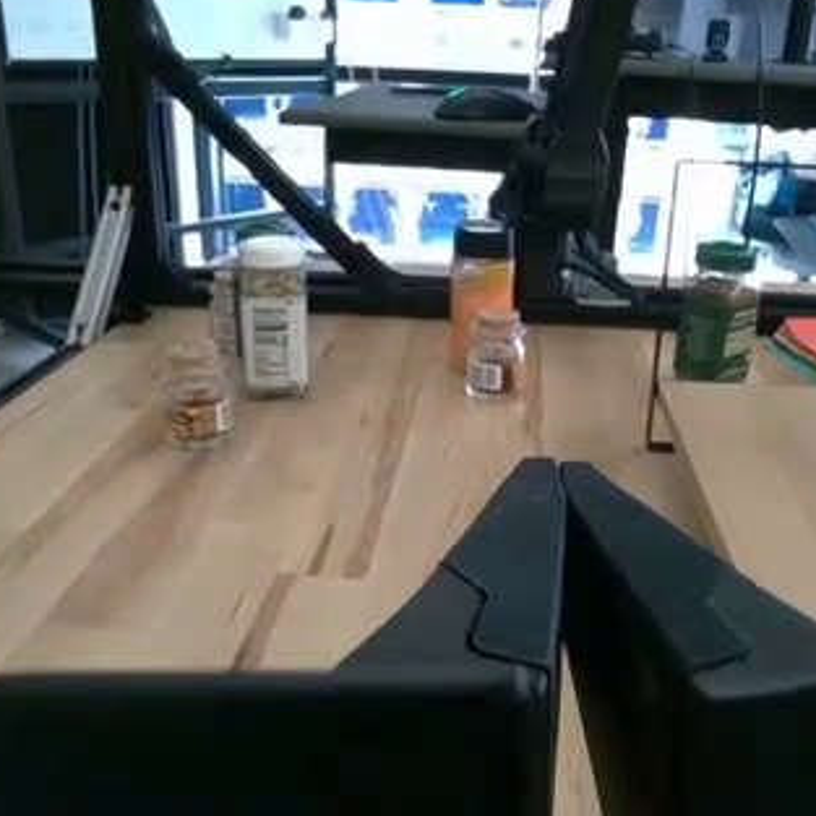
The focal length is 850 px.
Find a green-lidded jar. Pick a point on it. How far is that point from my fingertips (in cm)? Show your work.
Where the fingertips would meet: pixel (562, 493), depth ≈ 10.9 cm
Green-lidded jar: pixel (720, 293), depth ≈ 60.0 cm
Forward = object depth - fingertip depth = 60.0 - 10.9 = 49.1 cm
Right of the fingertips ≈ 16.0 cm
Down from the fingertips ≈ -5.9 cm
Distance = sqrt(forward^2 + right^2 + down^2) = sqrt(49.1^2 + 16.0^2 + (-5.9)^2) = 52.0 cm
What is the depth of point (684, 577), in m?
0.07
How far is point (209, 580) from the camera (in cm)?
39.6
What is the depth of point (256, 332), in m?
0.57
